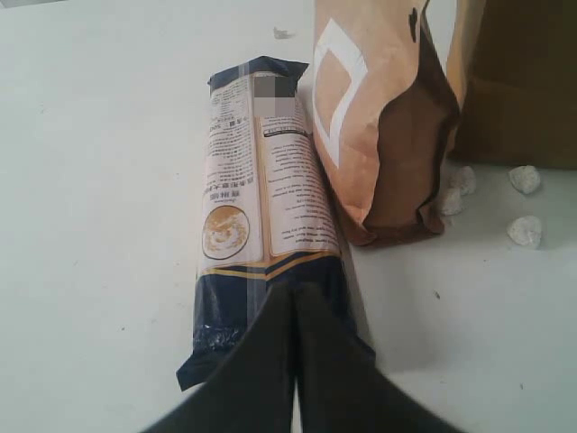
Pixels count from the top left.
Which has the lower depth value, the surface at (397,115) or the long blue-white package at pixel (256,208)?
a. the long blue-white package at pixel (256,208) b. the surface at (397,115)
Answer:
b
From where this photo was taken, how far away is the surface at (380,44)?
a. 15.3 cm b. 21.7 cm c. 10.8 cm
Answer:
b
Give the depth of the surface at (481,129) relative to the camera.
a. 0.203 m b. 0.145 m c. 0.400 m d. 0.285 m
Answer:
d
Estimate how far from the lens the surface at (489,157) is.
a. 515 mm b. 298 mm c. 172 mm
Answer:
b
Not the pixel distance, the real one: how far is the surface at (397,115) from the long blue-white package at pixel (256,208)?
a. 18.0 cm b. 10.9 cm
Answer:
b
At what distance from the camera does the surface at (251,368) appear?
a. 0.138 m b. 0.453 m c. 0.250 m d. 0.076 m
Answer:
d
